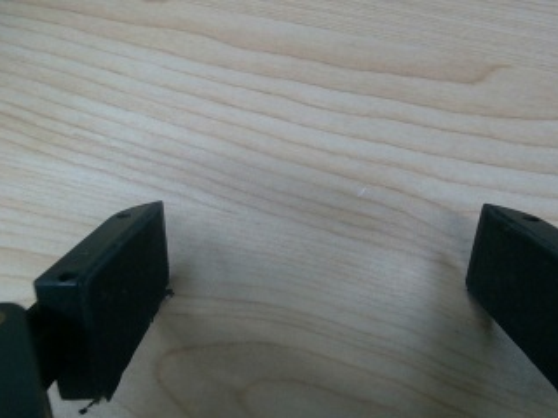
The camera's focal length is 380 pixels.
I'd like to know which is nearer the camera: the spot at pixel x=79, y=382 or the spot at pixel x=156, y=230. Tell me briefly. Looks like the spot at pixel x=79, y=382.
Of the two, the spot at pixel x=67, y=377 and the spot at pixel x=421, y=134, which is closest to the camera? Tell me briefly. Should be the spot at pixel x=67, y=377.
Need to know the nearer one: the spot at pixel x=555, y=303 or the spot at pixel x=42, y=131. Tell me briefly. The spot at pixel x=555, y=303 is the nearer one.
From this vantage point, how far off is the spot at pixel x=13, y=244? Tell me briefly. Close to 10.7 cm.
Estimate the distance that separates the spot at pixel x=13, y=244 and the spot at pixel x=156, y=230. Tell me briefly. About 5.3 cm.
